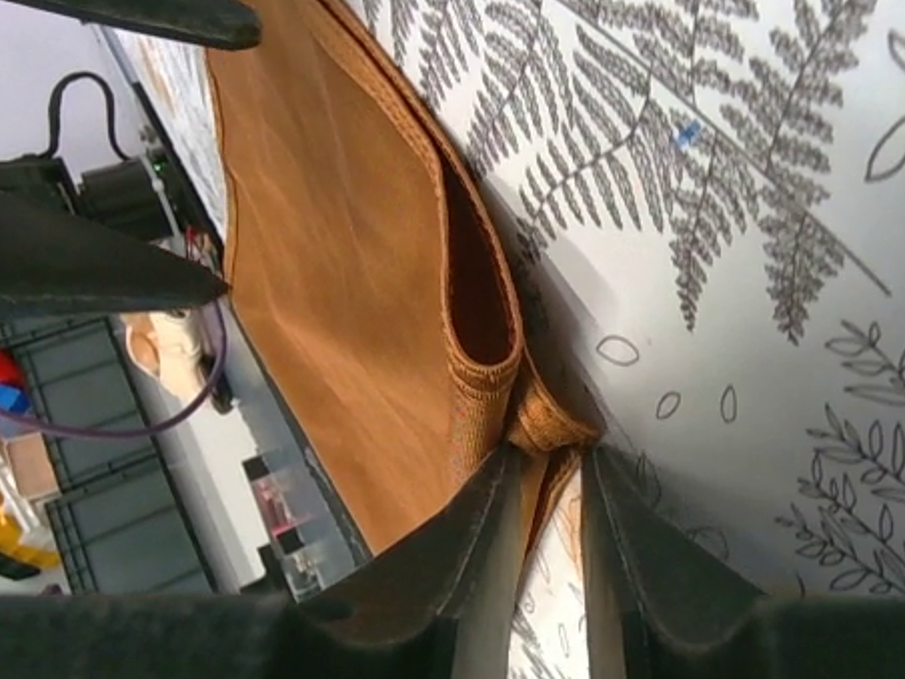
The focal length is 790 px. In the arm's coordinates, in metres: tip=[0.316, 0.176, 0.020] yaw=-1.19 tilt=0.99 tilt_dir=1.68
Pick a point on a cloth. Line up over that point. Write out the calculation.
Cloth: pixel (377, 305)
Where the gripper would land: (557, 461)
Offset right in the picture ≈ -0.101 m
Offset up in the picture ≈ -0.020 m (measured parallel to the ground, though from here the point appears above the landing spot)
Picture right, in the arm's axes = (cos(yaw), sin(yaw)) = (cos(-1.19), sin(-1.19)) = (0.372, -0.928)
Picture up, in the arm's axes = (-sin(yaw), cos(yaw)) = (0.928, 0.372)
Move = offset right × picture right + offset up × picture up = -0.101 × (0.372, -0.928) + (-0.020) × (0.928, 0.372) = (-0.056, 0.086) m
New position = tip + move = (0.316, 0.176) + (-0.056, 0.086) = (0.260, 0.262) m
Distance to move = √((-0.056)² + 0.086²) = 0.103 m
Already lined up (within 0.02 m)? 0.103 ≥ 0.02, so no
